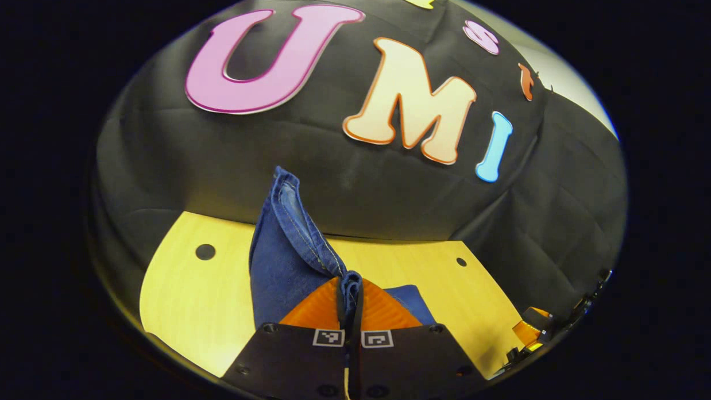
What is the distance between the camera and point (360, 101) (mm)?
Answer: Maybe 267 millimeters.
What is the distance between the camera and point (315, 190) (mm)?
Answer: Maybe 378 millimeters.
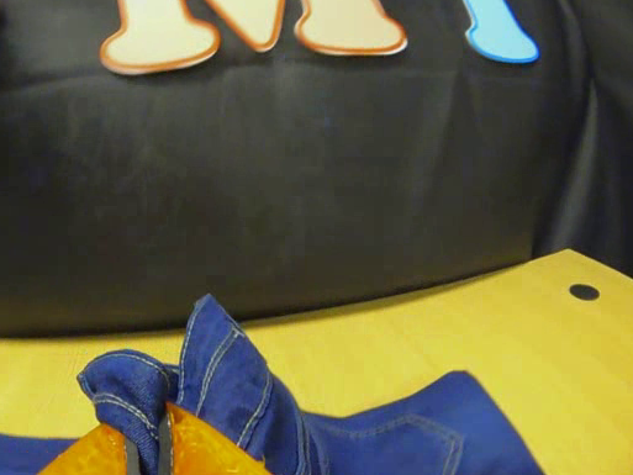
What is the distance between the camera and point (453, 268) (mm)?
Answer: Maybe 742 millimeters.
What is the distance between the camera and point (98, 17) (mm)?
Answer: Maybe 377 millimeters.
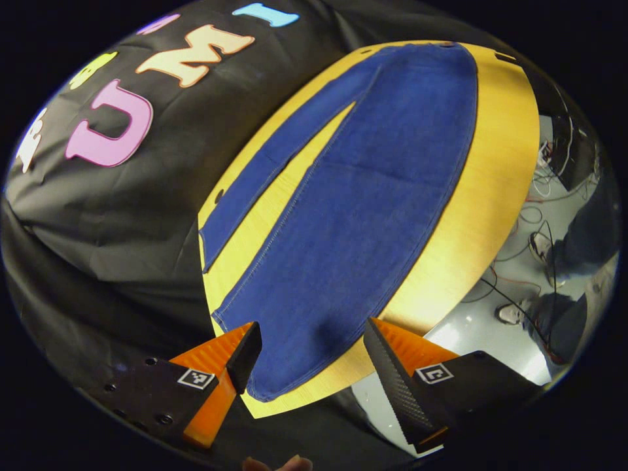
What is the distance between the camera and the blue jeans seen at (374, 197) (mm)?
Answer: Maybe 202 millimeters.
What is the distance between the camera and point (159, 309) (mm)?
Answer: Maybe 512 millimeters.
